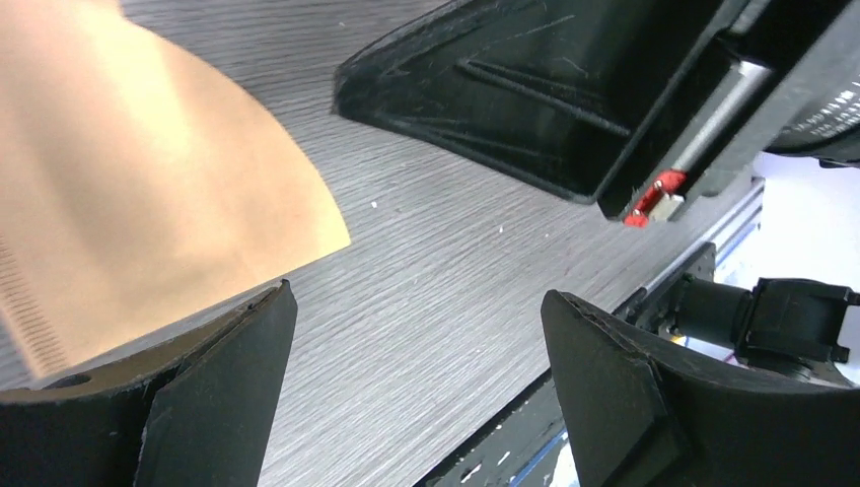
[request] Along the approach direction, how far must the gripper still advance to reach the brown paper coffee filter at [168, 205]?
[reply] 1.1 inches
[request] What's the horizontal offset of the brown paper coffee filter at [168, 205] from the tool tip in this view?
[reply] left 3.5 inches
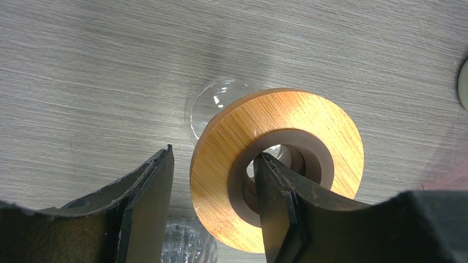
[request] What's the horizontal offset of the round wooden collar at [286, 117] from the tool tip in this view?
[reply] right 1.4 inches
